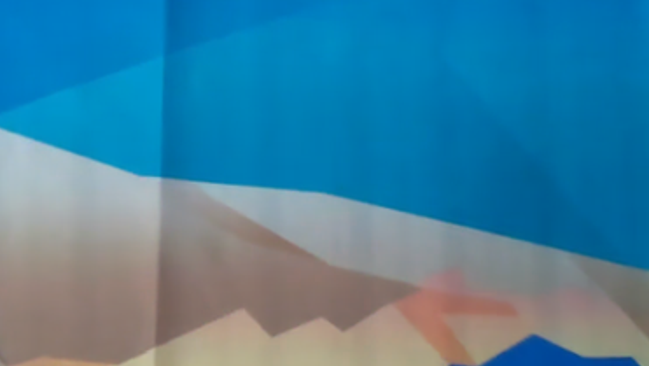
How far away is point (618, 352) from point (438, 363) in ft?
0.259

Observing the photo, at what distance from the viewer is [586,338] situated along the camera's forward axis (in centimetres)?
34.3

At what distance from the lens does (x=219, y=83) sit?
0.356 m

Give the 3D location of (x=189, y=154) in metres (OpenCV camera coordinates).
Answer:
(-0.060, -0.012, 0.351)

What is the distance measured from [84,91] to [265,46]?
8.2 cm

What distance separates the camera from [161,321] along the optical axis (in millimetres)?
341

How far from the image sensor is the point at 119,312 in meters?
0.341

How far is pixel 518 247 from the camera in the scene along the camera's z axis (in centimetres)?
34.8

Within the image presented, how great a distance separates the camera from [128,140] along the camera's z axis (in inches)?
13.85

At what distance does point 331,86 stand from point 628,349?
17.5 centimetres

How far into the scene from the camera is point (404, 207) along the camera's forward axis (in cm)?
35.0

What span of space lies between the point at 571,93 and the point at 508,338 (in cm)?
11.4

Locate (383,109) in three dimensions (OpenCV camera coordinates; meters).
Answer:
(0.027, -0.033, 0.356)

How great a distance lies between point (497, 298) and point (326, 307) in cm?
7.6

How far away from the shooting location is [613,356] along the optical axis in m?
0.342

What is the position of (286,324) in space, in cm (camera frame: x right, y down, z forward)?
(-1.7, 6.2, 34.2)

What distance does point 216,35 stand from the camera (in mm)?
359

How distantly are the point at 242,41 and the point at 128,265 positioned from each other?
0.112m
